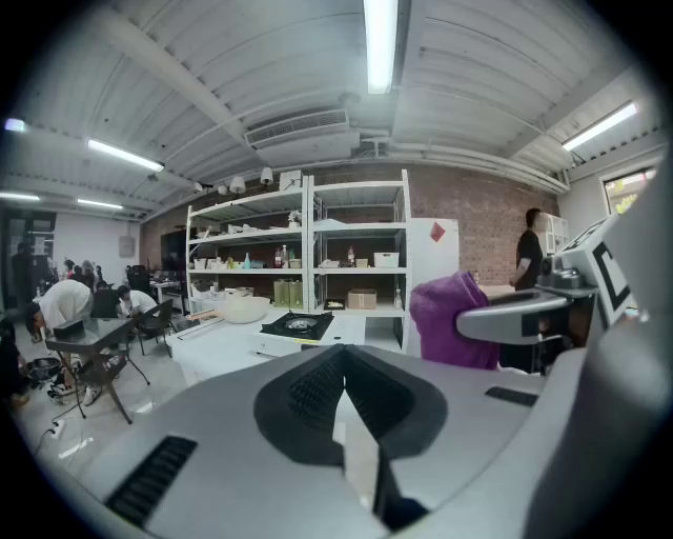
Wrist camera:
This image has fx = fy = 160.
In this image, is the stove located at (298,325) over 30 centimeters away from the camera? Write 1 for yes and 0 for no. 1
How far apart are the cloth located at (450,319) and the stove located at (298,325) in real space, point to point? I need it in cm. ~51 centimeters
Distance from the spot at pixel (459,378) to the spot at pixel (277,200)? I need it in cm. 209 centimeters
distance from the spot at pixel (208,278) to the spot at pixel (269,272)? I need it in cm. 170 centimeters or so.
From the camera's point of view, is the spot at pixel (208,278) more than 130 centimeters away? Write 1 for yes and 0 for no. 1
From where this photo was taken, how far away is the spot at pixel (277,200)? I need it in cm. It's 177 centimeters away.
I'm trying to figure out if the spot at pixel (459,378) or the cloth located at (450,319) is closer to the camera. Which? It's the spot at pixel (459,378).
Is the spot at pixel (409,275) or the spot at pixel (269,272) the nearer one? the spot at pixel (409,275)
